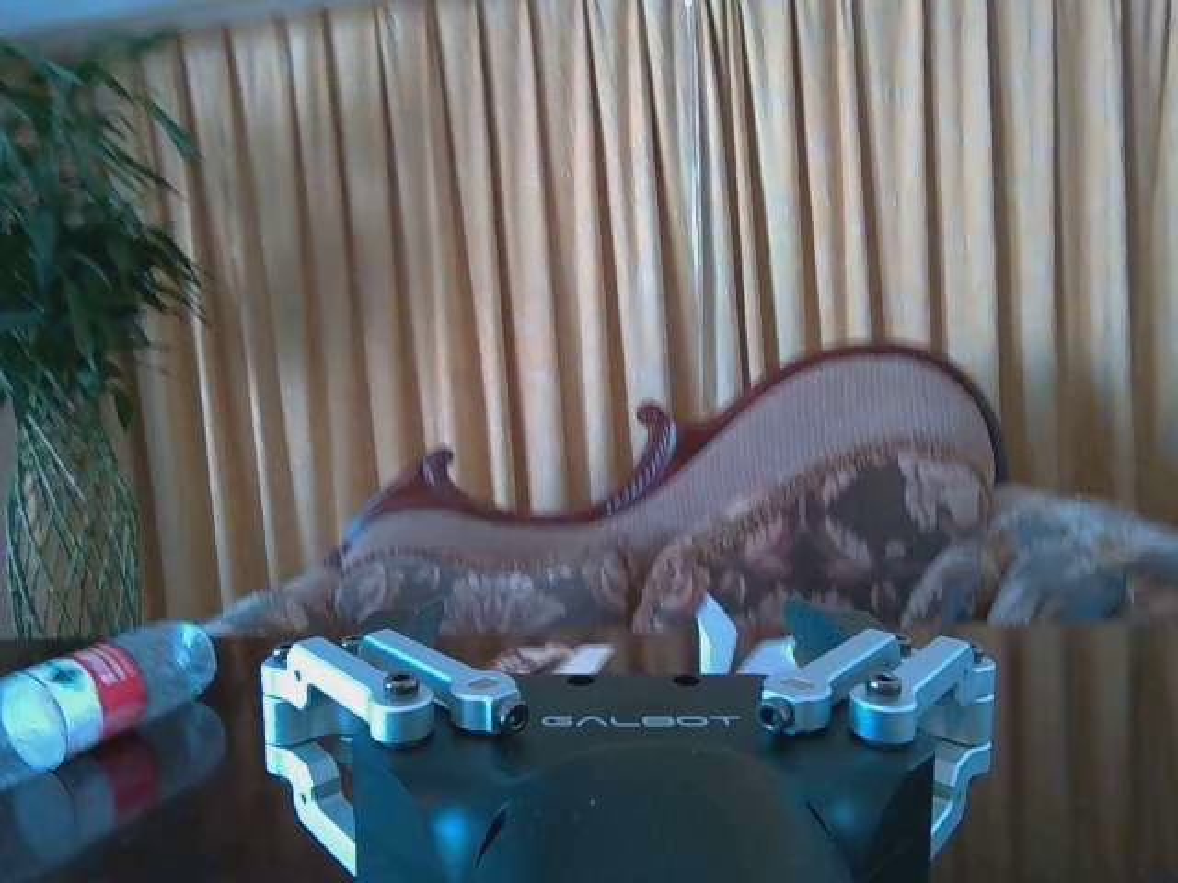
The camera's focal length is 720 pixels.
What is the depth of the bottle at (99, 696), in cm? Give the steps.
Physical size ≈ 6.0 cm
Edges: (83, 650), (113, 735)
Size in the image = √((113 − 83)² + (735 − 650)²) = 90 px
Depth = focal length × physical size ÷ size in the image = 720 × 6.0 ÷ 90 = 48.0 cm
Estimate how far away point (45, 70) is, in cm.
182.2
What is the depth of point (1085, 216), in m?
2.112
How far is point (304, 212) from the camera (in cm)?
245.7
